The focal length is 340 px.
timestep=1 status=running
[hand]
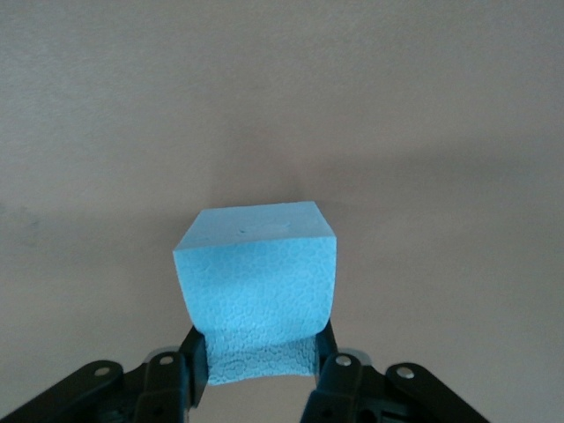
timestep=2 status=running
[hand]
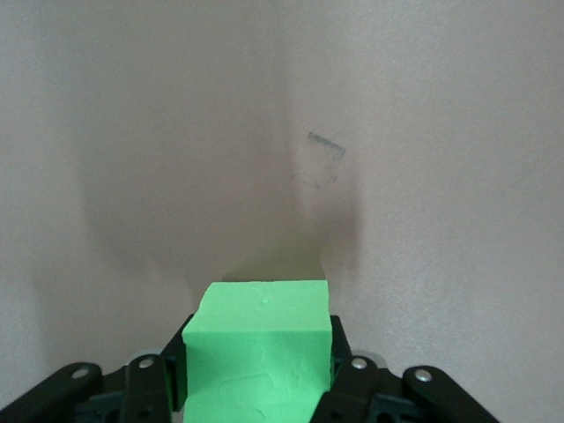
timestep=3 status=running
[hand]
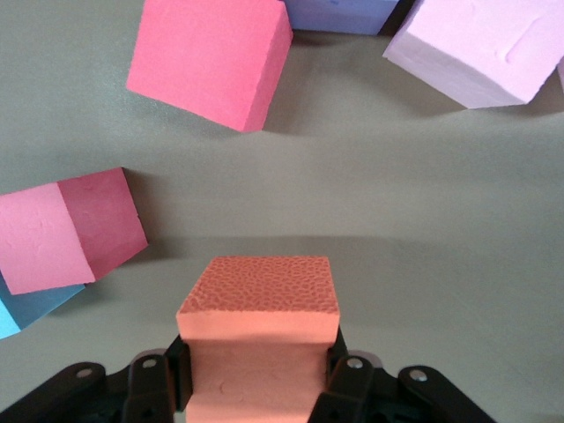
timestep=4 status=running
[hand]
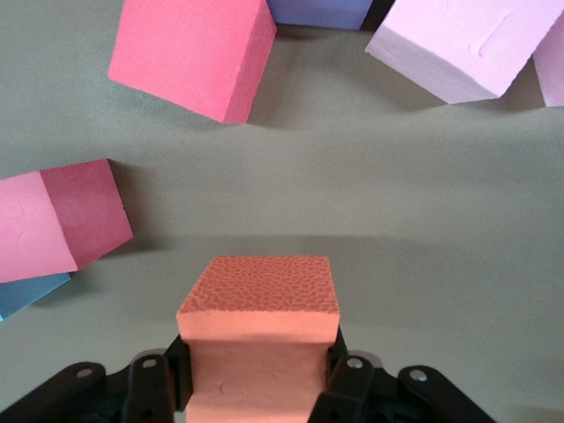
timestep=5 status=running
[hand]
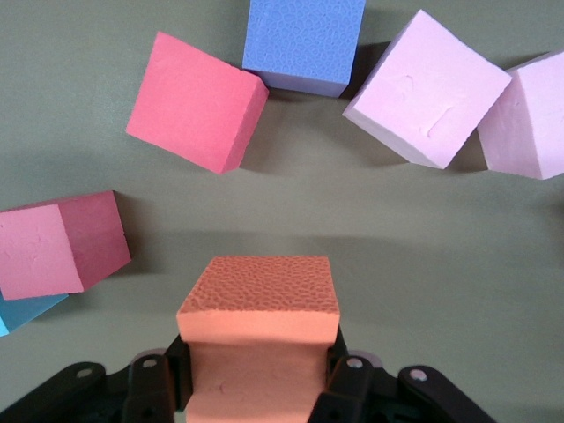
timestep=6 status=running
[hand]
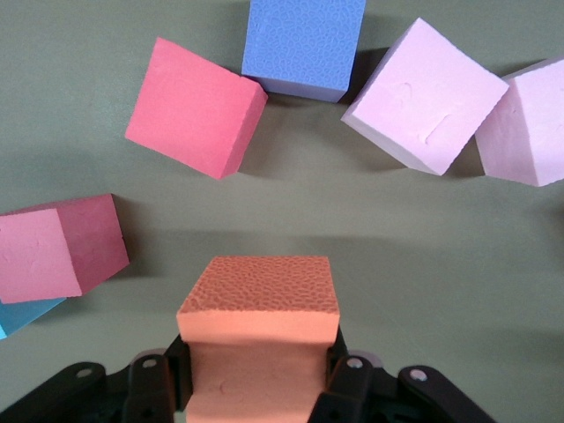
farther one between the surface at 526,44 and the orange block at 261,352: the surface at 526,44
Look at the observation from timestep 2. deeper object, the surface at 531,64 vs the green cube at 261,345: the surface at 531,64
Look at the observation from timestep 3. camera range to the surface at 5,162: 0.247 meters
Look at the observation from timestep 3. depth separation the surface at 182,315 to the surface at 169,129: 0.099 meters
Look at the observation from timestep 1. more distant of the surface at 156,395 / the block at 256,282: the block at 256,282
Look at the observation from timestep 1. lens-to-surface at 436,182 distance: 0.190 meters
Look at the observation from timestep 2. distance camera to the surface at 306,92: 0.165 meters
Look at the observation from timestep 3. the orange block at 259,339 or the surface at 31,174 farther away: the surface at 31,174
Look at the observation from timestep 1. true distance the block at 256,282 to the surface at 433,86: 0.136 meters
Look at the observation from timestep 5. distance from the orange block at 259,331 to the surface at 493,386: 0.260 meters
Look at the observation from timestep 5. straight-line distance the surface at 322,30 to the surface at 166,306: 0.238 meters
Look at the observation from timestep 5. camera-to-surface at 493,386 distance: 0.285 meters
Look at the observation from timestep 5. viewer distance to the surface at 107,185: 0.268 meters
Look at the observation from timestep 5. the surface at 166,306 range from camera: 0.288 meters
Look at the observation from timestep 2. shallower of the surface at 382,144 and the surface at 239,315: the surface at 239,315
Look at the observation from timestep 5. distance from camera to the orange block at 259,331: 0.131 meters
